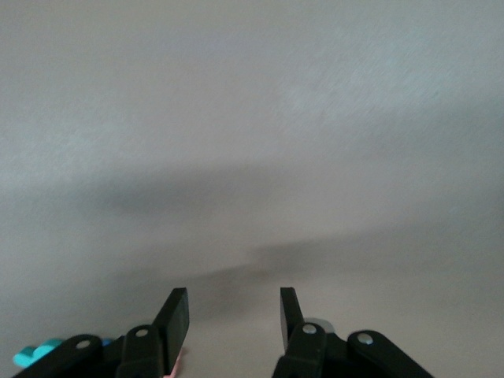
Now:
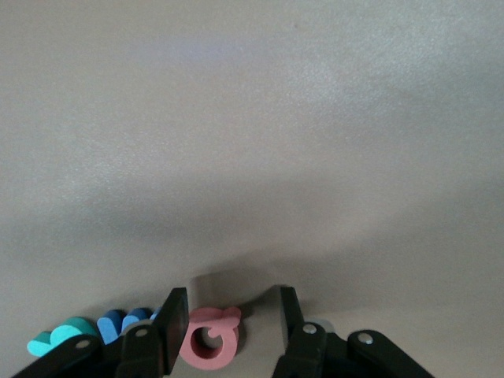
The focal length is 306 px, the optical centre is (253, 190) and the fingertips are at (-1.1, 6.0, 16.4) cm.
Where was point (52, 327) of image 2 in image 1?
[36, 343]
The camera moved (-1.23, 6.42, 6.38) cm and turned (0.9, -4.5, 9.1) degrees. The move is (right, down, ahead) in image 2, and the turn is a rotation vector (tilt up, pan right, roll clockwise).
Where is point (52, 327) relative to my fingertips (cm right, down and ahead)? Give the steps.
Match in image 1: (36, 343)
Lens distortion: small
Corrected for the turn = (36, 343) rotated by (-0.9, 4.5, -9.1) degrees = (94, 371)
Disparity in y = 371 - 327 = 44 px
Pixels from centre = 371 - 190 = 181 px
Depth = (focal length * move down - pixels from centre * move ahead) / disparity = (306 * 6.42 - 181 * 6.38) / 44 = (1964.52 - 1154.78) / 44 = 809.74 / 44 = 18.4 cm
Right of the camera ~ -12.3 cm
Down from the camera ~ 8.4 cm
From the fingertips = (right, down, depth) - fingertips = (-12.3, 8.4, 18.4) - (-1.1, 6.0, 16.4) = (-11.2, 2.4, 2.0) cm
If I closed now, would that point be between the fingertips? no
